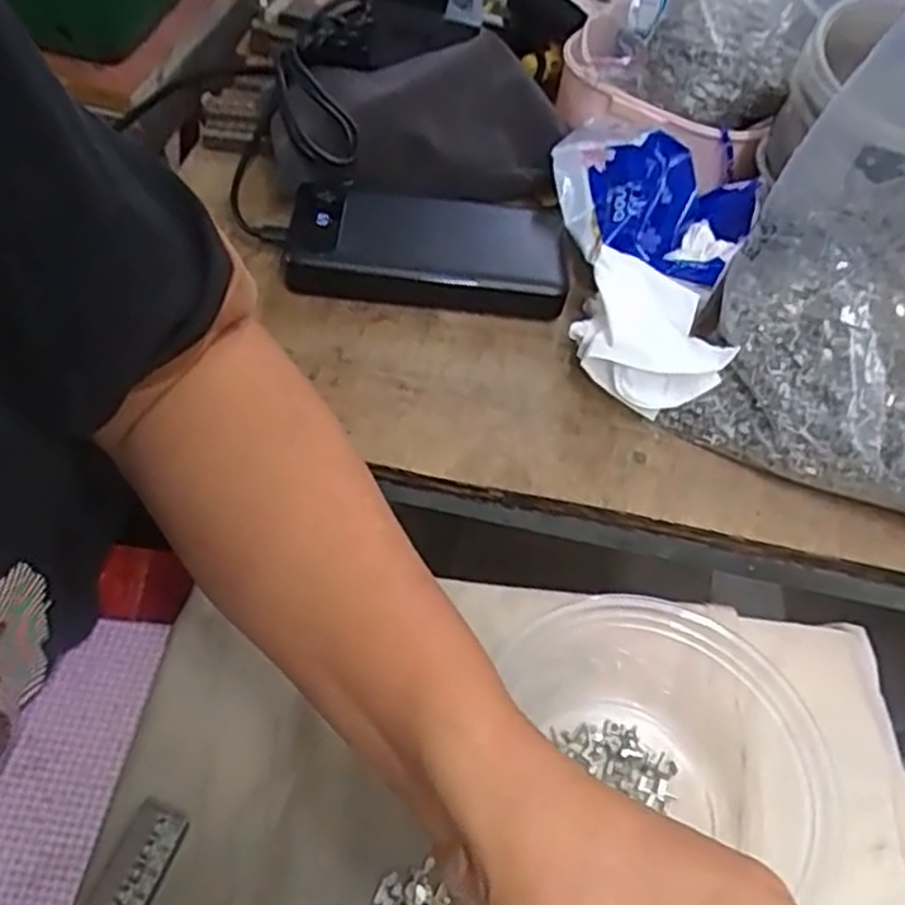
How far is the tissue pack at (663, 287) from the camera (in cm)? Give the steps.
Edge pixels: (654, 130), (654, 420)
Actual size ≈ 15.9 cm
Size in the image = 420 − 130 = 290 px
Focal length ≈ 820 px
Distance = focal length × actual size ÷ size in the image = 820 × 15.9 ÷ 290 = 45.0 cm
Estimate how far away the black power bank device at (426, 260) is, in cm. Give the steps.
Edge pixels: (286, 236), (566, 267)
Actual size ≈ 16.1 cm
Size in the image = √((566 − 286)² + (267 − 236)²) = 282 px
Distance = focal length × actual size ÷ size in the image = 820 × 16.1 ÷ 282 = 46.8 cm
